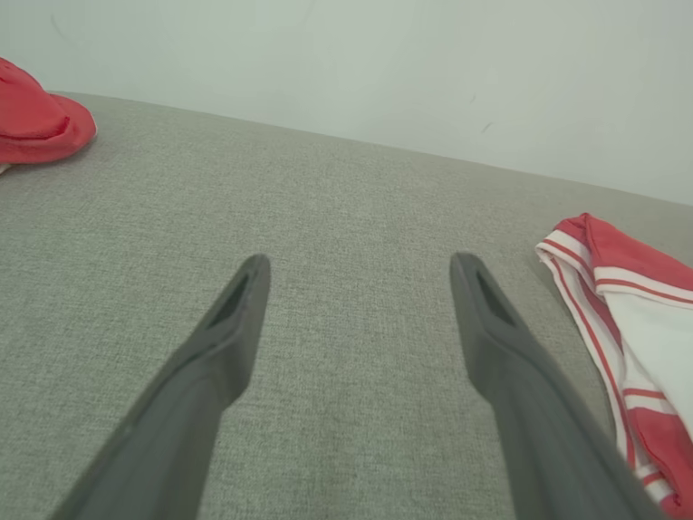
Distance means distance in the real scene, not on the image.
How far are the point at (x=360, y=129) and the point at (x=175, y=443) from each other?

0.598 metres

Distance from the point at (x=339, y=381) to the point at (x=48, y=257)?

0.167 metres

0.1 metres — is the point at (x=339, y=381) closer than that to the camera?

No

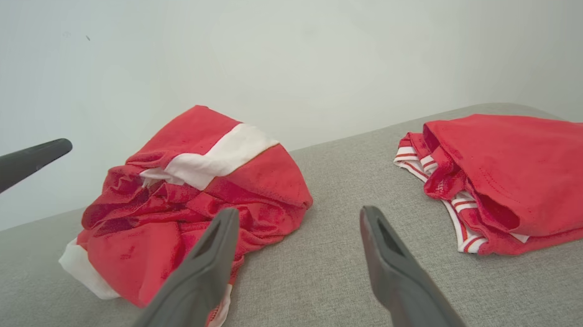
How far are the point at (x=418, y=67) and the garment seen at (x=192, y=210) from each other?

0.511 metres

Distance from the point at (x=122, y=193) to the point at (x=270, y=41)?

0.402 metres

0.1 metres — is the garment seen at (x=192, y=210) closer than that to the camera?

No

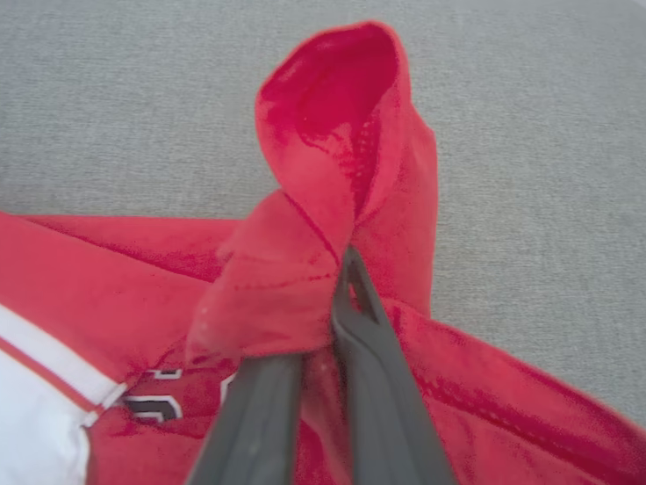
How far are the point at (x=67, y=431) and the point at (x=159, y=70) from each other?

0.202 metres

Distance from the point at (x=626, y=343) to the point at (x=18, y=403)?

0.290 metres

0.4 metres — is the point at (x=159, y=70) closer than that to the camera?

Yes

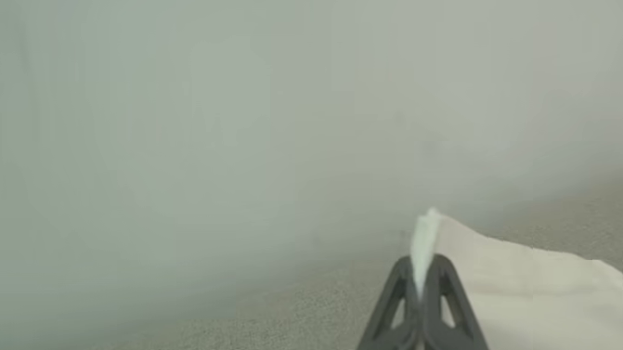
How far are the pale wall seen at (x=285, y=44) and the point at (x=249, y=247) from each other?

0.168 metres

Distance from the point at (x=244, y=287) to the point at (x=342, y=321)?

0.196 metres

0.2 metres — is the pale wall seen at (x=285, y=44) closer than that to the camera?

No

